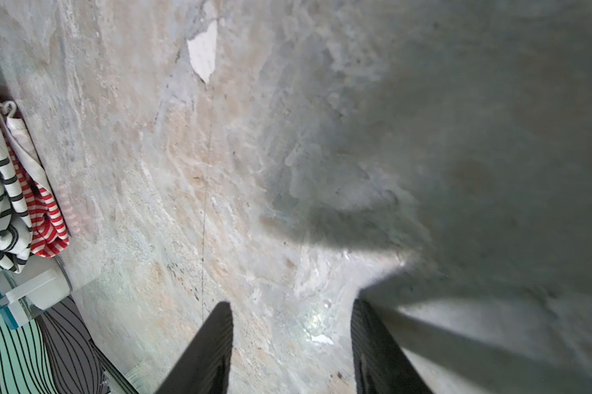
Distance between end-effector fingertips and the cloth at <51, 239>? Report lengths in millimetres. The separation between the fingertips and the cloth at <51, 239> measures 351mm.
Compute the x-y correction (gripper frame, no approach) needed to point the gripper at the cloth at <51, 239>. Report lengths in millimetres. The alignment correction needed for the cloth at <51, 239> in the gripper's frame is 266mm left and 134mm down.
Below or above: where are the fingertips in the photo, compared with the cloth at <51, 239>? The fingertips appear below the cloth at <51, 239> in the photo.
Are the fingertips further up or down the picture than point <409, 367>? In the picture, the fingertips appear further up.
